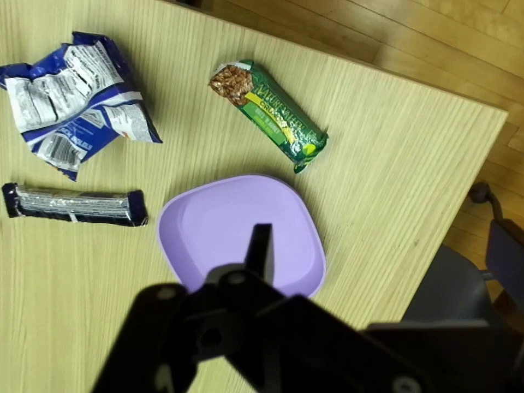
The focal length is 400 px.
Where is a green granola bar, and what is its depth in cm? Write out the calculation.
Position in the image: (240, 81)
Opposite edges: (223, 64), (314, 156)
Size in pixels = √((314 − 223)² + (156 − 64)²) = 129 px
Physical size ≈ 12.8 cm
Distance = focal length × physical size / size in pixels = 400 × 12.8 / 129 = 39.7 cm
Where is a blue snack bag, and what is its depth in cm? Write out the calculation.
Position in the image: (75, 99)
Opposite edges: (18, 130), (132, 80)
Size in pixels = √((132 − 18)² + (130 − 80)²) = 124 px
Physical size ≈ 12.0 cm
Distance = focal length × physical size / size in pixels = 400 × 12.0 / 124 = 38.7 cm
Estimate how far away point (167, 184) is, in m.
0.467
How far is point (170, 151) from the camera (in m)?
0.449
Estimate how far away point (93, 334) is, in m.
0.582
